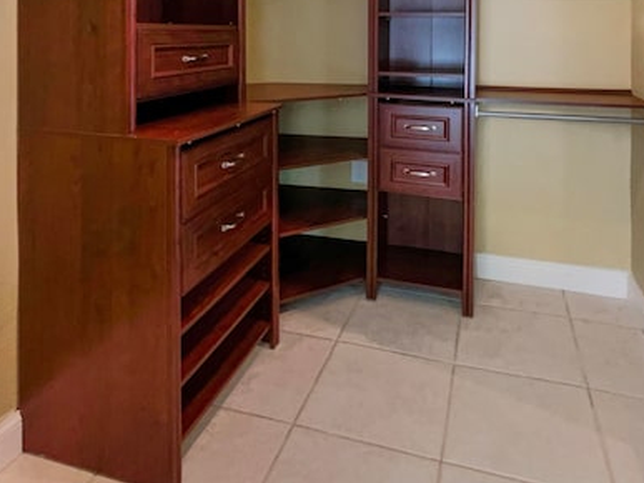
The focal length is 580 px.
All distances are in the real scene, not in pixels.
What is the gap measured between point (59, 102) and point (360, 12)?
1.95 meters

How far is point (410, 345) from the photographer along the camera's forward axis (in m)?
2.61

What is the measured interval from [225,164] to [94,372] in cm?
75

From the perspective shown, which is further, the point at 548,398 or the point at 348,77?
the point at 348,77

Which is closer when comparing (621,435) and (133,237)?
(133,237)

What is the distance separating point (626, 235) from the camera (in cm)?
300

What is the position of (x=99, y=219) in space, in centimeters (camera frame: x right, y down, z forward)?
(-64, -7, 169)

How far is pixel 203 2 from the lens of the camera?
2.24 m

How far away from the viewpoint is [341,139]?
3.21m

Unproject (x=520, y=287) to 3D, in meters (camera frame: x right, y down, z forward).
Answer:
(1.09, 0.24, 3.20)

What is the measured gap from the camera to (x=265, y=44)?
131 inches

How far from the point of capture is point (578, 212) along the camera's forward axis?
10.1ft

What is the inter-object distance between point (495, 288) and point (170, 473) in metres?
2.03

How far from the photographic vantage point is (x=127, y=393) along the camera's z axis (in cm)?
178

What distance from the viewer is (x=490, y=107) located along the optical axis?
3.04m

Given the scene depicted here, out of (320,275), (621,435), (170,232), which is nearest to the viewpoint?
(170,232)

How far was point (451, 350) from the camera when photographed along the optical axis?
101 inches

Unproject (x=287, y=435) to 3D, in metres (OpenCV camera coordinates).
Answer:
(-0.12, 0.65, 2.03)

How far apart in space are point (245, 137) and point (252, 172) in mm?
151

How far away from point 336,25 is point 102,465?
2.43m

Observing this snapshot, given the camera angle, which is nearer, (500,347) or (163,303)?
(163,303)

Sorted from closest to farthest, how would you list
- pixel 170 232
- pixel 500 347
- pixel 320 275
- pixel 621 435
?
pixel 170 232 → pixel 621 435 → pixel 500 347 → pixel 320 275

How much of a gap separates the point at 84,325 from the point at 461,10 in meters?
2.19
